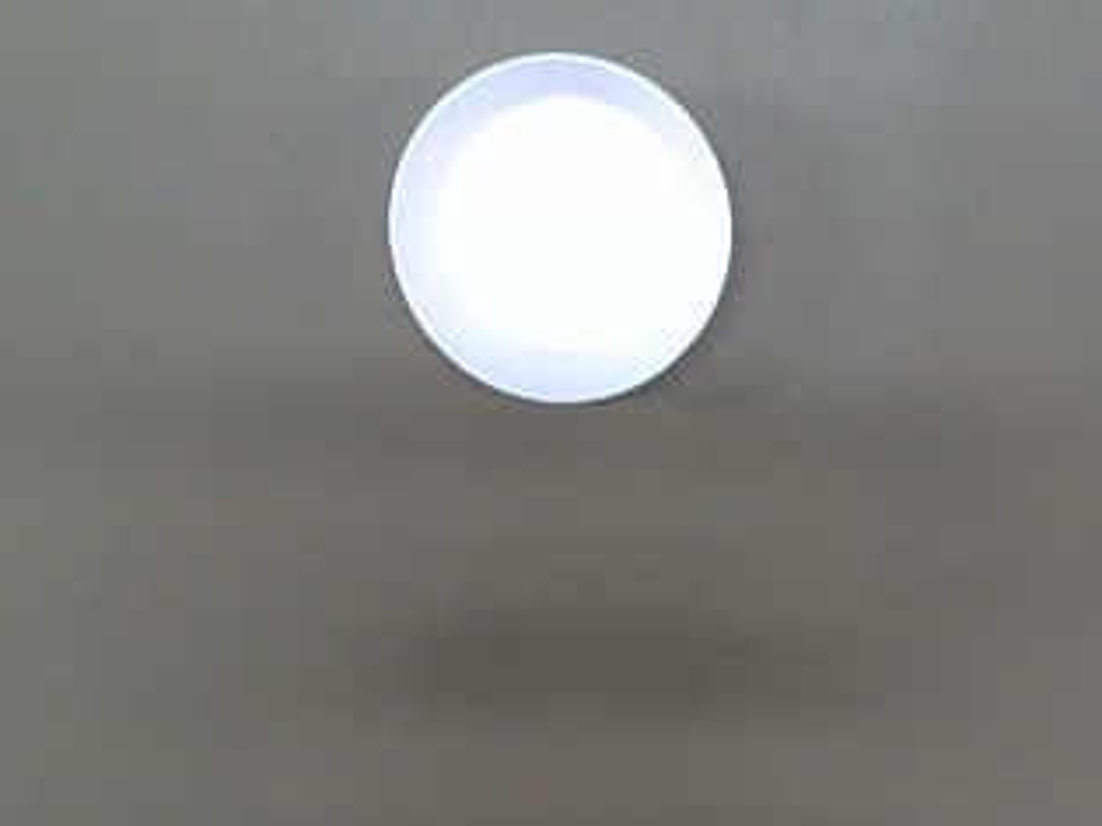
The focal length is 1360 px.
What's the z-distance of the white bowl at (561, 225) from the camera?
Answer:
51.0 centimeters
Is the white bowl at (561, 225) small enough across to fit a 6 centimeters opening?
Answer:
no
